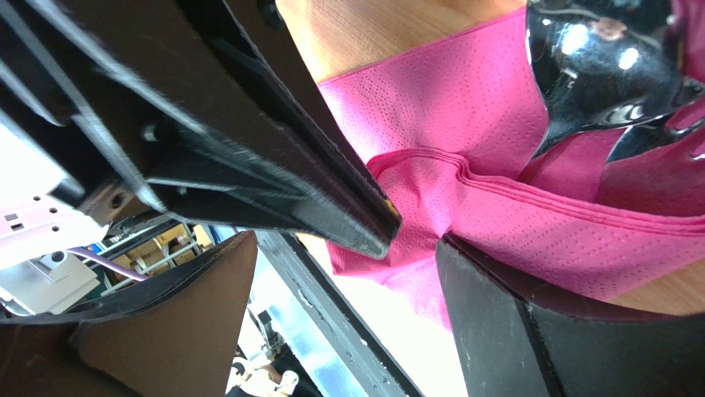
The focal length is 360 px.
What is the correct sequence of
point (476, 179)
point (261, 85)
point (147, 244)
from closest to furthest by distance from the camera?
point (261, 85), point (476, 179), point (147, 244)

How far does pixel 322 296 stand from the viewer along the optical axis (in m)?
0.368

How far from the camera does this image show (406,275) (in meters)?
0.176

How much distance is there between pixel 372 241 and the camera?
0.114 metres

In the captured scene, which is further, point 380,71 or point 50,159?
point 380,71

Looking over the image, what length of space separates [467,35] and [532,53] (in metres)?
0.020

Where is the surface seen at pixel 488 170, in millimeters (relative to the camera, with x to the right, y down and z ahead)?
(46, -9, 115)

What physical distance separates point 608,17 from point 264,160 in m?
0.080

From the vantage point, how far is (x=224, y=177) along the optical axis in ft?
0.347

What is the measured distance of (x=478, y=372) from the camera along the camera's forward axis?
103mm

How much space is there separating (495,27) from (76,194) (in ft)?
0.424

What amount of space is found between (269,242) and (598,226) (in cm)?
38.7

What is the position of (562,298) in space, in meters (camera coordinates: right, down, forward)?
(0.047, 0.022, 0.077)

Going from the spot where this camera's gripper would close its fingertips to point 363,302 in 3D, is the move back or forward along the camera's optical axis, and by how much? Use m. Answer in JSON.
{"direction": "forward", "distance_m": 0.134}

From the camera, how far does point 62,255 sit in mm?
861

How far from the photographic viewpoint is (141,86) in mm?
68

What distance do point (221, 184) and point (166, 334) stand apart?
44 millimetres

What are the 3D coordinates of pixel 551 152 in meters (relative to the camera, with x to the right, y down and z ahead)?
(0.055, -0.012, 0.095)

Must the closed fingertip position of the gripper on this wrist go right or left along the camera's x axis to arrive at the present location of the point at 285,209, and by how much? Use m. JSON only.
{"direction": "left", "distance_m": 0.020}

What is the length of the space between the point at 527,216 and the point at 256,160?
74 millimetres

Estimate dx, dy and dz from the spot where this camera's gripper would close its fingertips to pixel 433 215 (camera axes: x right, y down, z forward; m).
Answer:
(0.034, -0.010, -0.010)

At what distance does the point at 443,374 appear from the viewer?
22.9 centimetres

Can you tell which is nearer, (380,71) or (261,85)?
(261,85)

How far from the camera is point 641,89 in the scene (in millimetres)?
72

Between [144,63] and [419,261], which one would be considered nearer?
[144,63]

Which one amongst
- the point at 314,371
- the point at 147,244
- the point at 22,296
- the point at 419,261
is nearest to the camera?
the point at 419,261

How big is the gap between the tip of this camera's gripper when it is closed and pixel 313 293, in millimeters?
260
